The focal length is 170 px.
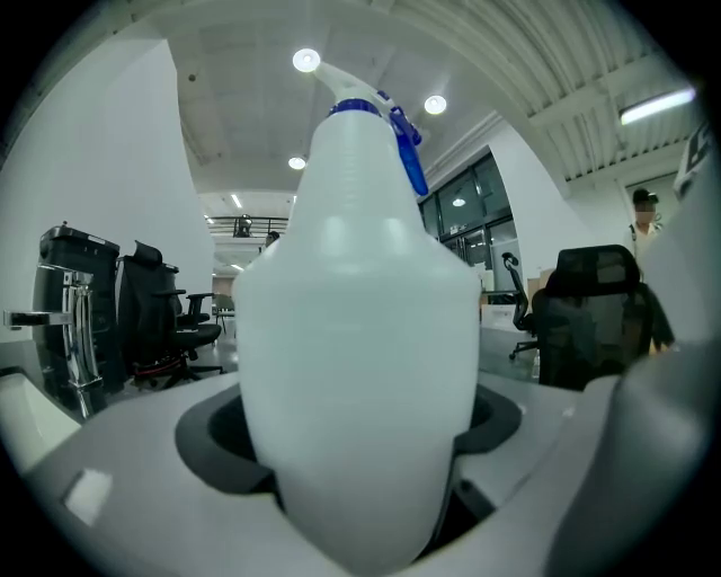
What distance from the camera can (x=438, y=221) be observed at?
531.5 centimetres

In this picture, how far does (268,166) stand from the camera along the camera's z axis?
479.4 centimetres

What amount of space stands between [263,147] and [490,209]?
22.638ft

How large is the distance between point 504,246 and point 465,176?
2499mm

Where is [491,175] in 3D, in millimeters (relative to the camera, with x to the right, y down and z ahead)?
(3478, -2999, 3353)

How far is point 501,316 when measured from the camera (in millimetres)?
2844

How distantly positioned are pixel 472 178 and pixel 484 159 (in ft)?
2.182

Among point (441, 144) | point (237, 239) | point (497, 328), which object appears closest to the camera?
point (497, 328)

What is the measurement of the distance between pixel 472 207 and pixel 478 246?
115.3cm

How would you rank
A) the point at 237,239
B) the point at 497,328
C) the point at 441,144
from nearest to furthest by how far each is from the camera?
1. the point at 497,328
2. the point at 441,144
3. the point at 237,239

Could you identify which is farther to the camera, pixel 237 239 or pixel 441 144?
pixel 237 239

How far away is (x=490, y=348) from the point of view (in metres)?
1.908

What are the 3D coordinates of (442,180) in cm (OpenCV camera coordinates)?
(256.1, -337.4, 453.2)

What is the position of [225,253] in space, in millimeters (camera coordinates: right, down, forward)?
(-4645, -1207, 4908)

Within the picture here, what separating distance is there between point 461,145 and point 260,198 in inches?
292.22

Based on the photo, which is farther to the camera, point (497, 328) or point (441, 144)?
point (441, 144)

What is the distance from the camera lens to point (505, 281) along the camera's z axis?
10.939 feet

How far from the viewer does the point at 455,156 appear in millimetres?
3740

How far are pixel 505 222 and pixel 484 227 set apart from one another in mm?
536

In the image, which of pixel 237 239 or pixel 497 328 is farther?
pixel 237 239

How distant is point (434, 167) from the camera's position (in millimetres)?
4299

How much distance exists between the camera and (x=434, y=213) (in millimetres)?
5491

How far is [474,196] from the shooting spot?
3.936 m
